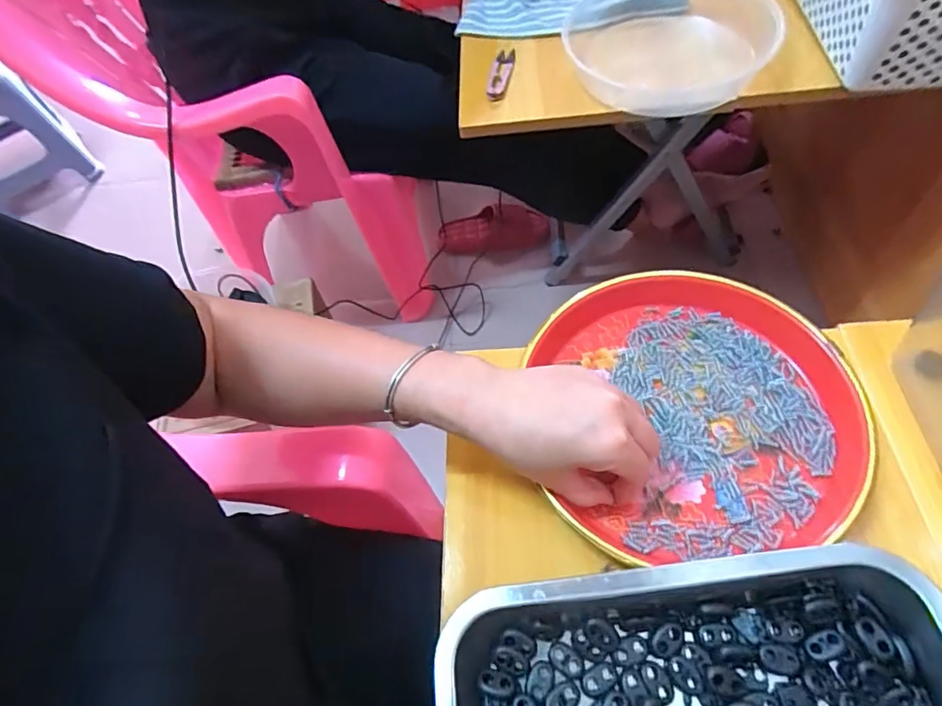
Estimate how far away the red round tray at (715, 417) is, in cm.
35.9
